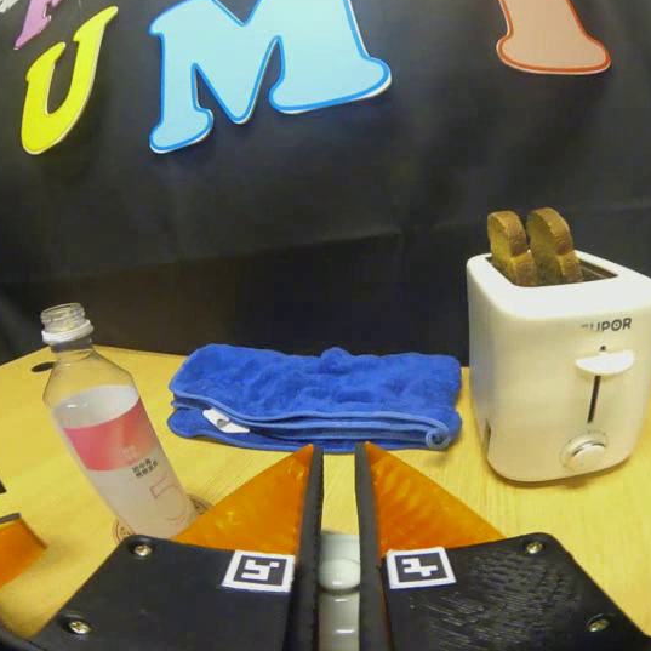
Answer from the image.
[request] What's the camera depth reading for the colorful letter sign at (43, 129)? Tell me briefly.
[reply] Close to 0.521 m.
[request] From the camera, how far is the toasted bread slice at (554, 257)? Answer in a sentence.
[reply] I'd estimate 0.268 m.
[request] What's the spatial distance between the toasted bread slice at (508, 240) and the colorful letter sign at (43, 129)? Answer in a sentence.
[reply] It comes to 0.782 m.
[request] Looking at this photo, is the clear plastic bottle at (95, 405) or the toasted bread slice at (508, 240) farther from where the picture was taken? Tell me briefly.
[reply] The toasted bread slice, I'd say.
